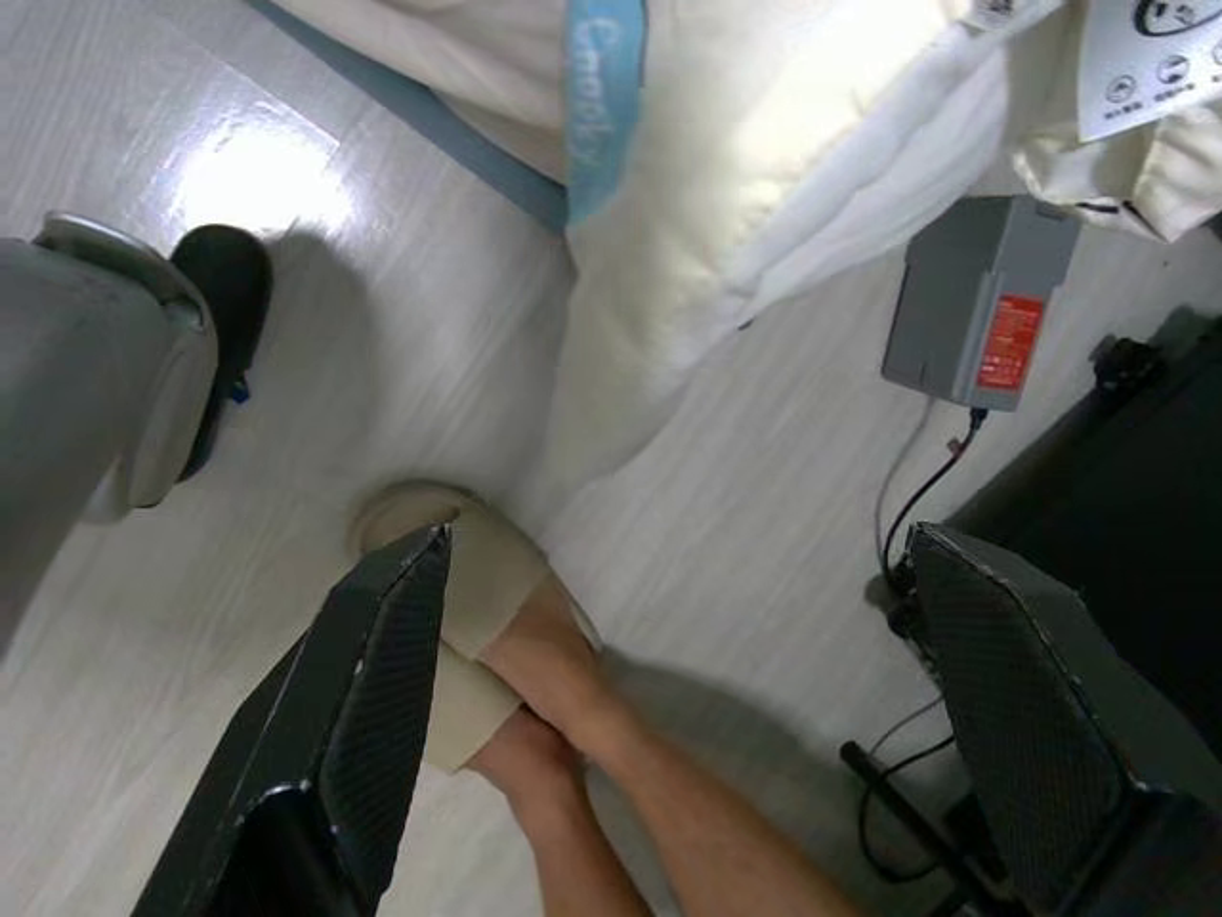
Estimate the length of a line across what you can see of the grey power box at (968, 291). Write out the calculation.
Real span ≈ 12.8 cm
Edges: (905, 269), (1043, 319)
Span in pixels = √((1043 − 905)² + (319 − 269)²) = 147 px
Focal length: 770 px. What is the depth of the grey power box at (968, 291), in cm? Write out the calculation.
Distance from the camera = focal length × real span / span in pixels = 770 × 12.8 / 147 = 67.0 cm
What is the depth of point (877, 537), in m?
0.800
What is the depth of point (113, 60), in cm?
51.8
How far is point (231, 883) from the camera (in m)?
0.061
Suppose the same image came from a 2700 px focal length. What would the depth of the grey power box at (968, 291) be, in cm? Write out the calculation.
Distance from the camera = focal length × real span / span in pixels = 2700 × 12.8 / 147 = 235.1 cm
